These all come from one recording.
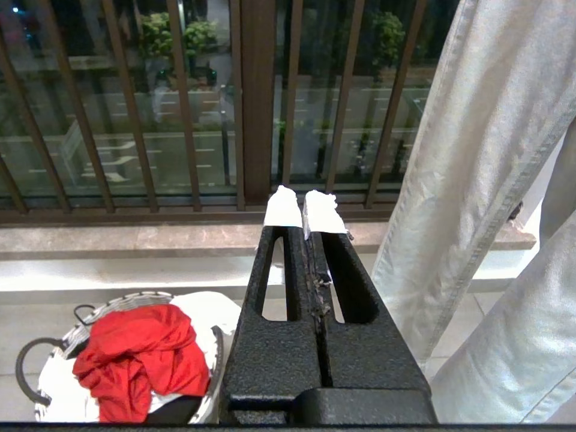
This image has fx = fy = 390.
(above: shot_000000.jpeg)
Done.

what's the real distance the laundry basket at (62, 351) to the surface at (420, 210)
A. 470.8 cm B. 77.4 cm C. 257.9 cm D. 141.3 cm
B
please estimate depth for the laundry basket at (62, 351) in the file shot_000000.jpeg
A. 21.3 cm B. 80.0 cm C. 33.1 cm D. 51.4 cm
B
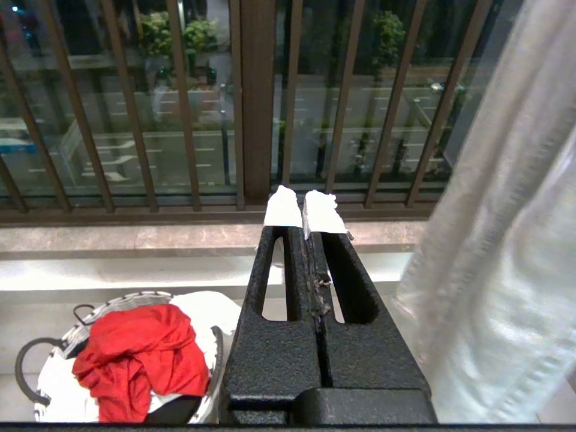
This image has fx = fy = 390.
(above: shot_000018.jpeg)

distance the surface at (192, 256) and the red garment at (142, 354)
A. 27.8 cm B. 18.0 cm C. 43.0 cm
C
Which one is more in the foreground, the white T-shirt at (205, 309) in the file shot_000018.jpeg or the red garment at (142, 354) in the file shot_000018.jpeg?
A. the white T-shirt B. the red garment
B
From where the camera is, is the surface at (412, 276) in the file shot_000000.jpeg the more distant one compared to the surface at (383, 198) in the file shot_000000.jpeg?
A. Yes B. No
B
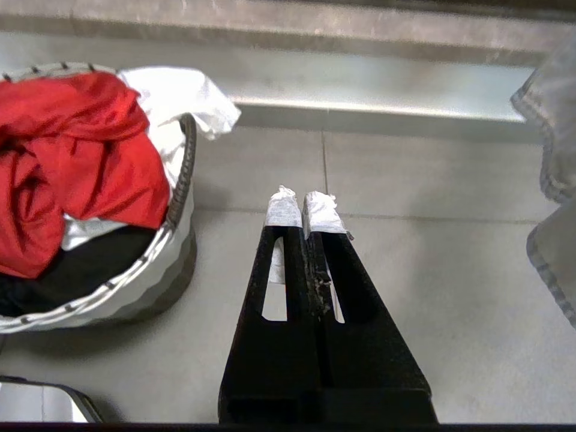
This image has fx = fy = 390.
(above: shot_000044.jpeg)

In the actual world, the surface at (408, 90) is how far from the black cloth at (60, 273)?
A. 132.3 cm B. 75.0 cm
B
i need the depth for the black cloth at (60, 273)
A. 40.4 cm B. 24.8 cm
A
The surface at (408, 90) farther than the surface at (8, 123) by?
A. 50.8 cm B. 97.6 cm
A
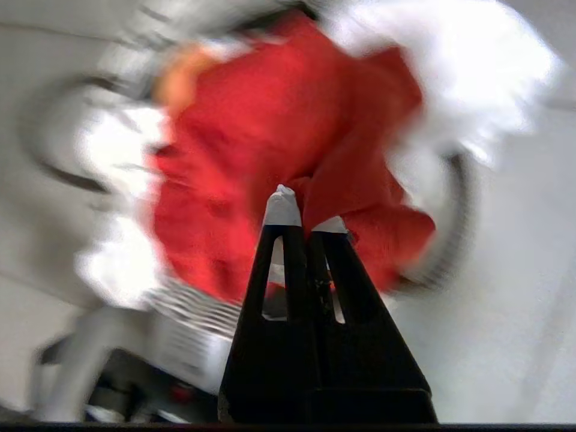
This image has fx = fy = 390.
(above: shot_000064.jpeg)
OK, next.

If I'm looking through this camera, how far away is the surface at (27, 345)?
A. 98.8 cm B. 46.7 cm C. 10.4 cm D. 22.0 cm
A
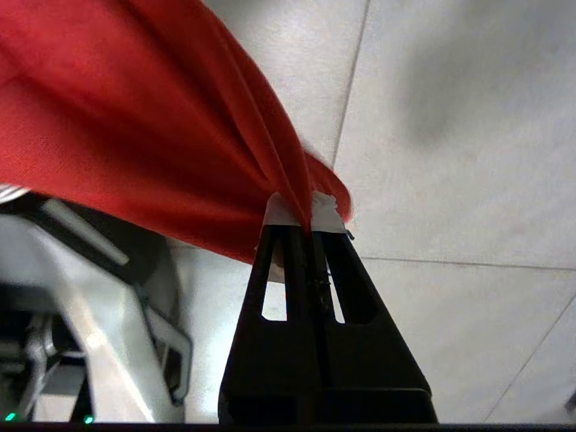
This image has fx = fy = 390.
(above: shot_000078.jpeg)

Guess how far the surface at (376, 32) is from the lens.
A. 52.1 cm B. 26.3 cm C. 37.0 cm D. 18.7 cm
A
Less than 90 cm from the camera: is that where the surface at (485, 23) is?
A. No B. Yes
B
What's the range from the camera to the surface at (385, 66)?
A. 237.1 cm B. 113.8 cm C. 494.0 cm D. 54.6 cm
D
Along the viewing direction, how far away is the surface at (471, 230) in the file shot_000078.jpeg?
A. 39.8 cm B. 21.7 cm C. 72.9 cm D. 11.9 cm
C
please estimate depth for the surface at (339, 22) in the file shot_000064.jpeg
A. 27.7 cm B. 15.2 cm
A
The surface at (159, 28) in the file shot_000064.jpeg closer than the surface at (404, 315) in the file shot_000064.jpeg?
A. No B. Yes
B
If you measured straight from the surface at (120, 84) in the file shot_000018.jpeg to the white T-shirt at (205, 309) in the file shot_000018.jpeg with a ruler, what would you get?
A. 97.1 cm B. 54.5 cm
B
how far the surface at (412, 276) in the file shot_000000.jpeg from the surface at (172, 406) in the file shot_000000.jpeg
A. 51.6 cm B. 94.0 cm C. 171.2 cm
A
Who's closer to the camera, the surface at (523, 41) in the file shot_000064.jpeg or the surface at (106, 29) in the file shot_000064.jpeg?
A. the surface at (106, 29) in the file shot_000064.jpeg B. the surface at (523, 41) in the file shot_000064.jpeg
B
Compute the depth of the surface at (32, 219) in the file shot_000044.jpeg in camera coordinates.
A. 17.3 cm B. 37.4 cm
B
